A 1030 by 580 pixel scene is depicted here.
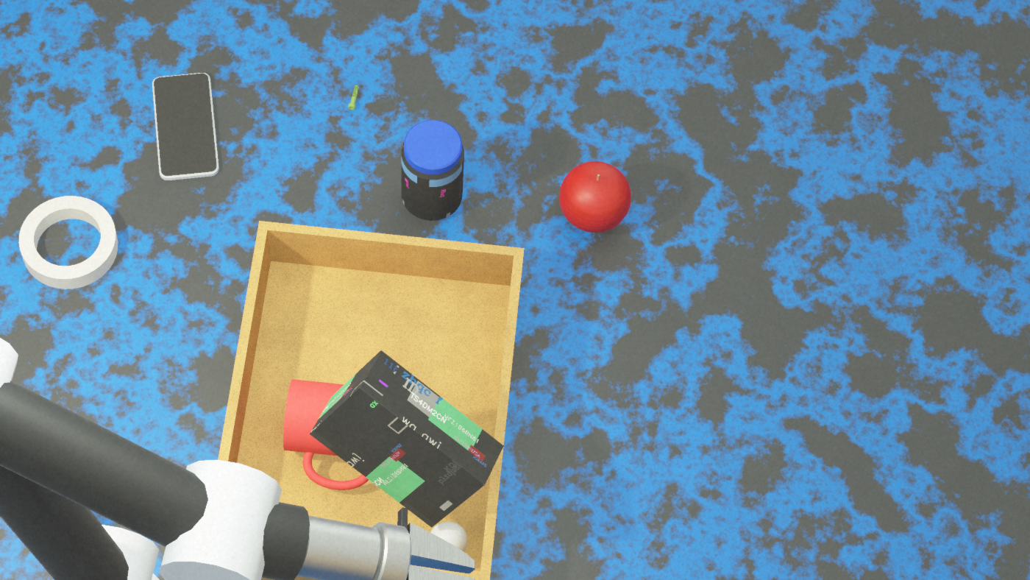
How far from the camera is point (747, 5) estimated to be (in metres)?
2.69

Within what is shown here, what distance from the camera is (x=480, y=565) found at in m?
2.31

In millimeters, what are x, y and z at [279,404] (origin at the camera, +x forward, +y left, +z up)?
(2394, 262, -127)

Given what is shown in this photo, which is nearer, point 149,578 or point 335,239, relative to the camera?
point 149,578

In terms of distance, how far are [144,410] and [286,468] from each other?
17.5 centimetres

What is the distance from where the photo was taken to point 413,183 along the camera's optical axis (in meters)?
2.45

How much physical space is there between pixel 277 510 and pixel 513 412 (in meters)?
0.56

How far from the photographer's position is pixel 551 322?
8.078 ft

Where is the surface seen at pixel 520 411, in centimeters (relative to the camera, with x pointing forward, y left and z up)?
(240.7, -0.6, -13.6)

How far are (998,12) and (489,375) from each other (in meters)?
0.82

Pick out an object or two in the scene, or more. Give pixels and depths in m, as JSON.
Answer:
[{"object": "bolt", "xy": [353, 98], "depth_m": 2.584}]

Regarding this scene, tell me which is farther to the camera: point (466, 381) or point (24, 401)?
point (466, 381)

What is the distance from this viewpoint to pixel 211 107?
2569 mm

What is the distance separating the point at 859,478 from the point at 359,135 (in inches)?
28.17

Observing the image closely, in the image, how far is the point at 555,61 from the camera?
263.3 centimetres

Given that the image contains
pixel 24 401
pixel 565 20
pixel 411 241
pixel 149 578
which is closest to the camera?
pixel 24 401

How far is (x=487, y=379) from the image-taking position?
7.941ft

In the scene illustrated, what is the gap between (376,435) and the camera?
221.8 centimetres
